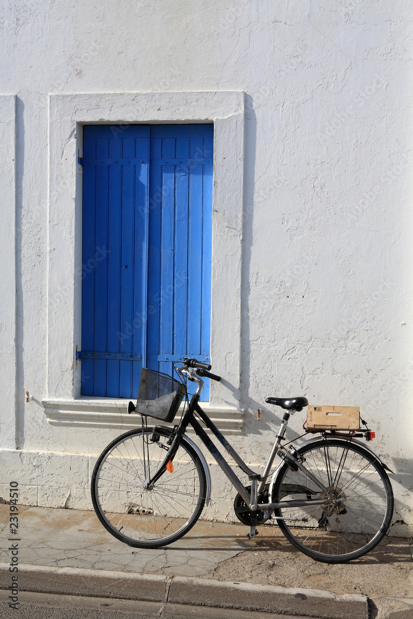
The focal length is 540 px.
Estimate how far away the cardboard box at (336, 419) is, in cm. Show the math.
Edges: (307, 417), (359, 418)
Physical span ≈ 36.7 cm
Apparent span = √((359 - 307)² + (418 - 417)²) = 52 px
Depth = focal length · physical span / apparent span = 540 · 36.7 / 52 = 381.1 cm
